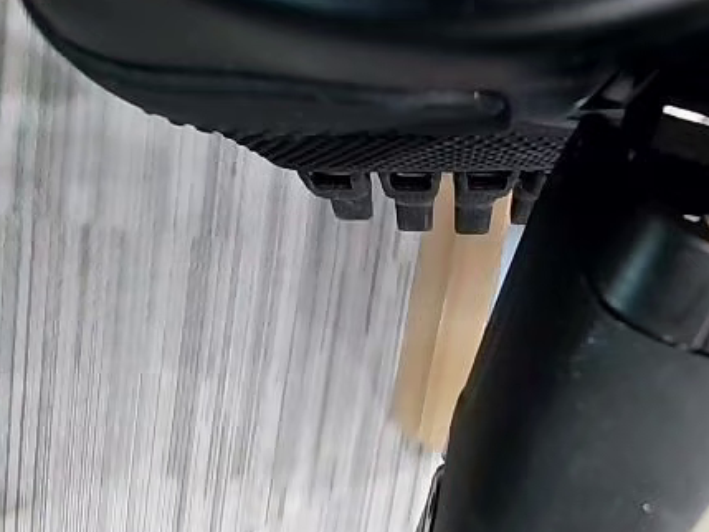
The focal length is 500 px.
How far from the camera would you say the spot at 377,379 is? It's about 40.6 in away.
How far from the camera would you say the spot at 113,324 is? It's about 27.2 in away.
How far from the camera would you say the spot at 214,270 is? It's about 29.8 in away.
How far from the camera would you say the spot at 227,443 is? It's about 33.3 in away.
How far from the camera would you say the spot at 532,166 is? It's about 4.2 in away.
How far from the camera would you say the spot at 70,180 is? It's about 24.4 in away.
